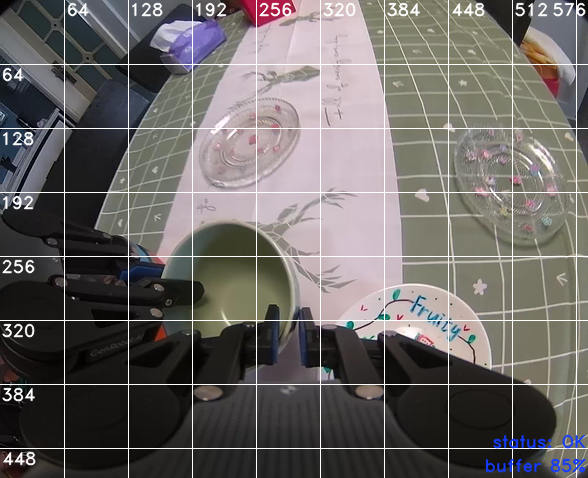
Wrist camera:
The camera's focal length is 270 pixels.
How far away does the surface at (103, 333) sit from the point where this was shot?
9.0 cm
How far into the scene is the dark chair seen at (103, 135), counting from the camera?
49.1 cm
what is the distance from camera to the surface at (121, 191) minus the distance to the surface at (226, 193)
10.4 cm
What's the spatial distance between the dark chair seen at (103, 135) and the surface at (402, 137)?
61.3 cm
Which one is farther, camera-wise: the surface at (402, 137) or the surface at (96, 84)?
the surface at (96, 84)
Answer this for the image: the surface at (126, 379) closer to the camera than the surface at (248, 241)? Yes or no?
yes
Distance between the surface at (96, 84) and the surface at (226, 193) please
182.0 cm
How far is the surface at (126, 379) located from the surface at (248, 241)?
12.6 cm
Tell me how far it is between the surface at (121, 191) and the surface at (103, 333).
45.0 cm
